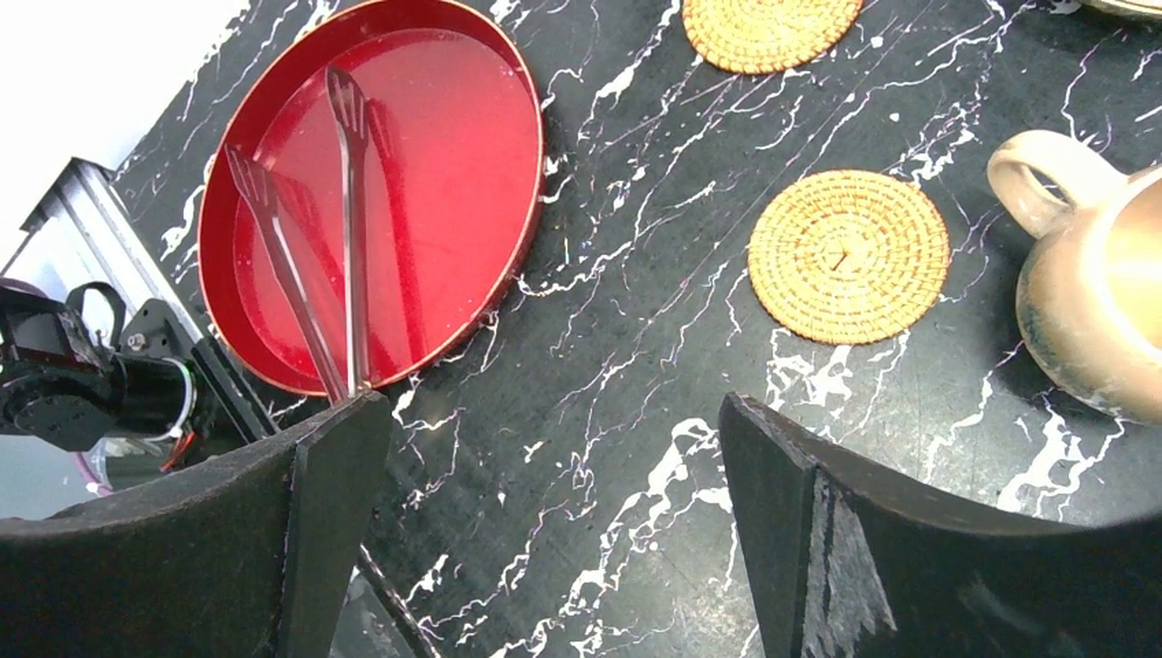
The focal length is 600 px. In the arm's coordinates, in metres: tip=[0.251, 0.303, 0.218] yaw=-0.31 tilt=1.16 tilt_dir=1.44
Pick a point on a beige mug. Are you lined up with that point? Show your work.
Beige mug: pixel (1091, 273)
Where the gripper would land if lowered straight down: (698, 449)
Error right in the picture: about 0.160 m
Error up in the picture: about 0.052 m
Picture right, in the arm's axes = (cos(yaw), sin(yaw)) = (cos(-0.31), sin(-0.31)) = (0.952, -0.305)
Picture up, in the arm's axes = (-sin(yaw), cos(yaw)) = (0.305, 0.952)
Move = error right * picture right + error up * picture up = 0.160 * (0.952, -0.305) + 0.052 * (0.305, 0.952) = (0.168, 0.001) m
New position = tip + move = (0.251, 0.303) + (0.168, 0.001) = (0.419, 0.304) m
Distance to move = sqrt(0.168^2 + 0.001^2) = 0.168 m
Lined up (within 0.02 m)? 0.168 >= 0.02, so no
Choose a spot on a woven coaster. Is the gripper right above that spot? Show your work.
Woven coaster: pixel (848, 240)
Where the gripper would land if lowered straight down: (698, 449)
Error right in the picture: about 0.089 m
Error up in the picture: about 0.107 m
Picture right, in the arm's axes = (cos(yaw), sin(yaw)) = (cos(-0.31), sin(-0.31)) = (0.952, -0.305)
Picture up, in the arm's axes = (-sin(yaw), cos(yaw)) = (0.305, 0.952)
Move = error right * picture right + error up * picture up = 0.089 * (0.952, -0.305) + 0.107 * (0.305, 0.952) = (0.117, 0.075) m
New position = tip + move = (0.251, 0.303) + (0.117, 0.075) = (0.368, 0.378) m
Distance to move = sqrt(0.117^2 + 0.075^2) = 0.139 m
Lined up (within 0.02 m)? 0.139 >= 0.02, so no
